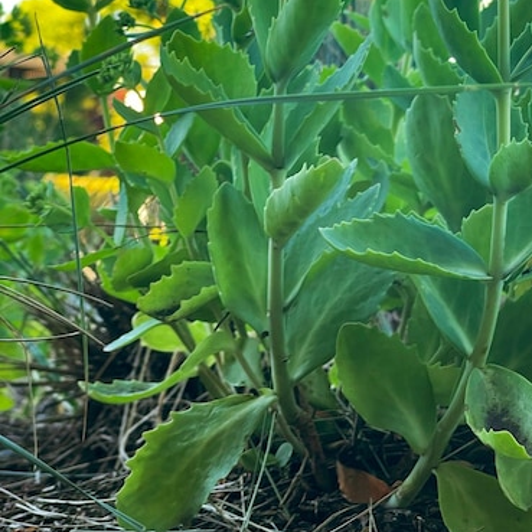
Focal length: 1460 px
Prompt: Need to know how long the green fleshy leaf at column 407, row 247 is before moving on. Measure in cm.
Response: Somewhere around 7.4 centimetres.

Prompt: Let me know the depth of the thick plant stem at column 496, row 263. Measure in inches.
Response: Approximately 25.9 inches.

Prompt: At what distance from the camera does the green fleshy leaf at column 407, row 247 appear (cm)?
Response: That's 65.7 centimetres.

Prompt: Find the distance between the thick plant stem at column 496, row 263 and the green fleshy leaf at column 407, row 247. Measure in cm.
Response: approx 4.1 centimetres

